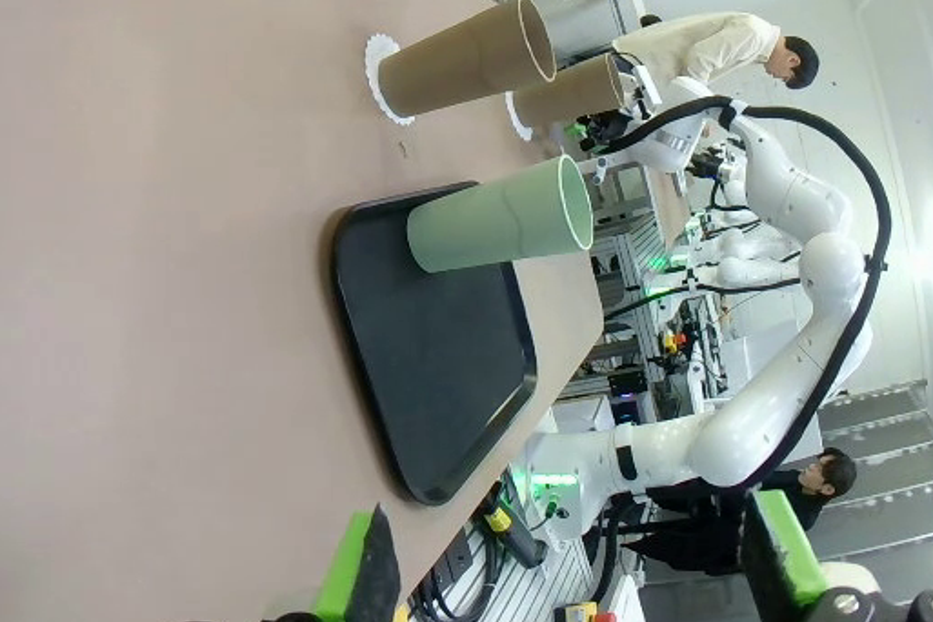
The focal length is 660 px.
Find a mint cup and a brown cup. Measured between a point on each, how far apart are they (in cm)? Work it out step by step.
Mint cup: pixel (535, 213), depth: about 54.8 cm
Brown cup: pixel (495, 51), depth: about 55.9 cm
Offset across the image: about 14.9 cm
Depth offset = 55.9 - 54.8 = 1.1 cm
Distance = sqrt(offset across the image^2 + depth offset^2) = sqrt(14.9^2 + 1.1^2) = 14.9 cm
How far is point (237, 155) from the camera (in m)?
0.41
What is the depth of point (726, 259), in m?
2.85
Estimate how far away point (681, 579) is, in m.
4.18
